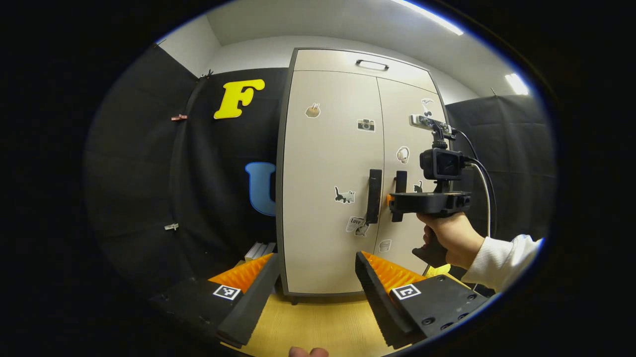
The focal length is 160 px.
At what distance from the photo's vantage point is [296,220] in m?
0.396

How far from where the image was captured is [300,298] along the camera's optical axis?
20.22 inches

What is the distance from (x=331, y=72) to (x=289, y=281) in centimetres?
76.1

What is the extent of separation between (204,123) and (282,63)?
686mm

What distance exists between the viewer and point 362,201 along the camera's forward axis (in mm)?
394

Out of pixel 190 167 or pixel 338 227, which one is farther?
pixel 190 167

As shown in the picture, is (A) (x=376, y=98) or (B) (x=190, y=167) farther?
(B) (x=190, y=167)

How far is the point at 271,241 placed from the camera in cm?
82.7

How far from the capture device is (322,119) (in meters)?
0.382

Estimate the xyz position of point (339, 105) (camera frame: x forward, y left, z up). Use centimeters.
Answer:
(38.2, -6.0, 23.2)

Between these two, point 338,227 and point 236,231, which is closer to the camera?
point 338,227

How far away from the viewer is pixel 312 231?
399 mm

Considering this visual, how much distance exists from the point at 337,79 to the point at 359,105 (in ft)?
0.397

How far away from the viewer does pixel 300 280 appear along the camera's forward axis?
415mm

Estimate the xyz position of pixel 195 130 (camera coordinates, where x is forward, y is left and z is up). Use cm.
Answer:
(69.7, 72.0, 34.4)

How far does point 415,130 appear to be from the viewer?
386 millimetres

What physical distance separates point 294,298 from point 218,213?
66.0 centimetres

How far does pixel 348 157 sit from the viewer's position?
1.272 ft

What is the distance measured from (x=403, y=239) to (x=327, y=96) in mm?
521

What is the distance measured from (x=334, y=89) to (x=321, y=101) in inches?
2.45

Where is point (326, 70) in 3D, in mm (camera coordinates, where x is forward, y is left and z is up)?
(378, -31, 389)
